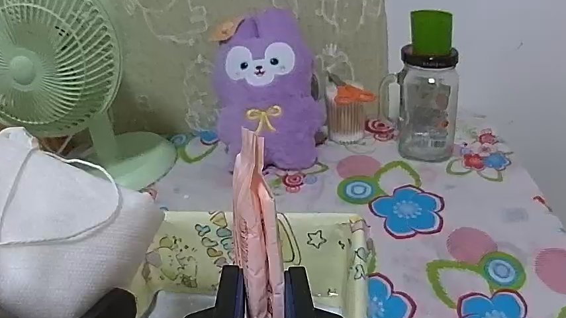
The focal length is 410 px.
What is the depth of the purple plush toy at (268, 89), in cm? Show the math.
Actual span ≈ 12.4 cm
Endpoints: (217, 94), (312, 86)
Apparent span = √((312 − 217)² + (94 − 86)²) = 95 px
Depth = focal length × actual span / apparent span = 410 × 12.4 / 95 = 53.5 cm
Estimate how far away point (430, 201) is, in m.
0.43
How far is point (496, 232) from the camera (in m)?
0.37
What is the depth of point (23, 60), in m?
0.37
